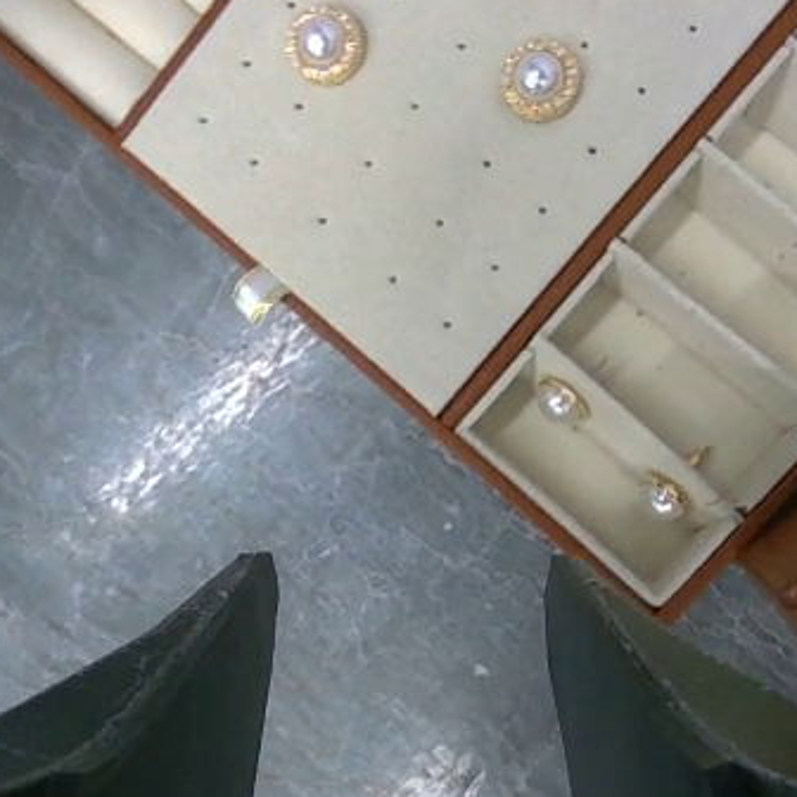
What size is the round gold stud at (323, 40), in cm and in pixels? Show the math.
Actual size: about 1.6 cm
Edge pixels: (298, 16), (354, 71)
Size in the image = sqrt((354 - 298)^2 + (71 - 16)^2) = 78 px
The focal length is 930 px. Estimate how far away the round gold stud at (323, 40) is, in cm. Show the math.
Depth = focal length * actual size / size in the image = 930 * 1.6 / 78 = 19.1 cm
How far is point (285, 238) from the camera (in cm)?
18.8
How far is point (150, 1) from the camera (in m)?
0.193
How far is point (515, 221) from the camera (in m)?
0.182
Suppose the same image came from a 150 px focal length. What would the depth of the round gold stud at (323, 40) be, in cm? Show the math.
Depth = focal length * actual size / size in the image = 150 * 1.6 / 78 = 3.1 cm
